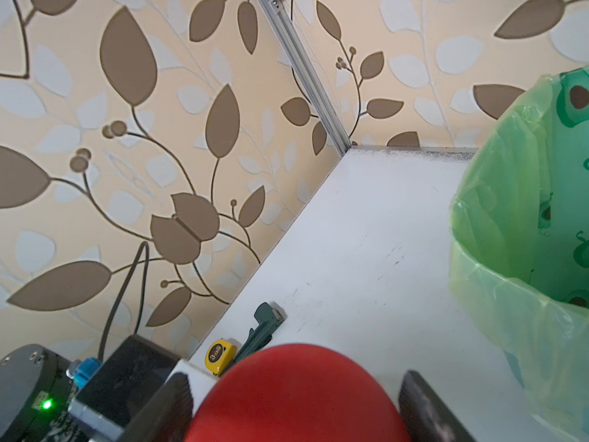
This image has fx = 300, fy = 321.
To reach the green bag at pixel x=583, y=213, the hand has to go right.
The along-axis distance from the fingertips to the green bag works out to 22 centimetres.
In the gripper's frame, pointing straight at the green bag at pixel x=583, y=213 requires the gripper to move down.
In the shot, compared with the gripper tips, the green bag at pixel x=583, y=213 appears higher.
